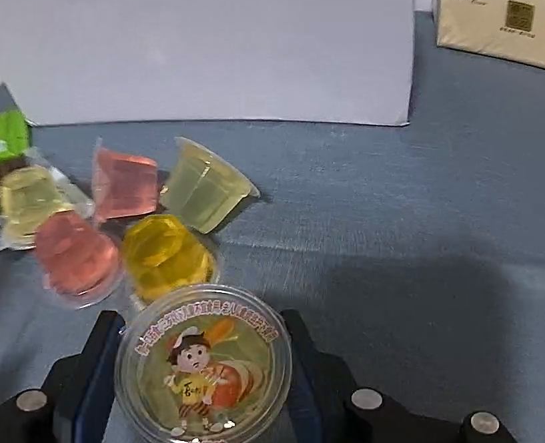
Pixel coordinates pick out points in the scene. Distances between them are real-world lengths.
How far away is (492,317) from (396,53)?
0.136m

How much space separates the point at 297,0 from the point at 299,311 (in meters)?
0.146

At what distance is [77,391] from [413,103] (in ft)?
0.796

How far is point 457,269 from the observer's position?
17.0 centimetres

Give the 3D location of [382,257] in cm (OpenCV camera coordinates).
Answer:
(4.9, 1.6, 17.8)

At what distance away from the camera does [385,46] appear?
0.637ft

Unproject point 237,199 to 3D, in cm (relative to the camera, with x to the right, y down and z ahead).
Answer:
(-1.6, -1.0, 18.7)

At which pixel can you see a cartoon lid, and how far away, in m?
(203, 379), 0.097 m

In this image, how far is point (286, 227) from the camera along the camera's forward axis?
0.193 meters

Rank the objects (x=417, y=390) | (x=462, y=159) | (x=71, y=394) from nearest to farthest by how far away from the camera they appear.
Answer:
(x=71, y=394)
(x=417, y=390)
(x=462, y=159)

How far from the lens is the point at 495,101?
0.244 m

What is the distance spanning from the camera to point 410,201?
196 mm

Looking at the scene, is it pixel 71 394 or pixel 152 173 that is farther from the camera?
pixel 152 173

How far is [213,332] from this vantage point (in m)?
0.106

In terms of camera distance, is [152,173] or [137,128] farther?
[137,128]

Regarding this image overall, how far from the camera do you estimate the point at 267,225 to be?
195 millimetres

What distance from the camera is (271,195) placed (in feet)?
0.679

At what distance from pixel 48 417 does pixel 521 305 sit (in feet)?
0.584
